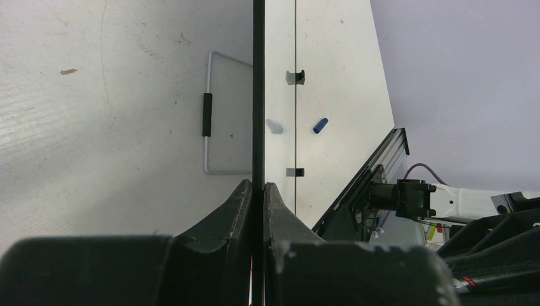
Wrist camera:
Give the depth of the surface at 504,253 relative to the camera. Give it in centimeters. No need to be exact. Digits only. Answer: 14
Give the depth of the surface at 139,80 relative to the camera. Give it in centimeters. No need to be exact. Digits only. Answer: 28
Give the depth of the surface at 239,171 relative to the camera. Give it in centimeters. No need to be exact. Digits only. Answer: 37
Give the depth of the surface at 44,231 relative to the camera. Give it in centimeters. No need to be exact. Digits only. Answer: 22
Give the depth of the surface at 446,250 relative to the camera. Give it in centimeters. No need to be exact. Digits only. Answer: 17
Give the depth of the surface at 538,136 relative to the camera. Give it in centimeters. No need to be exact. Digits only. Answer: 65
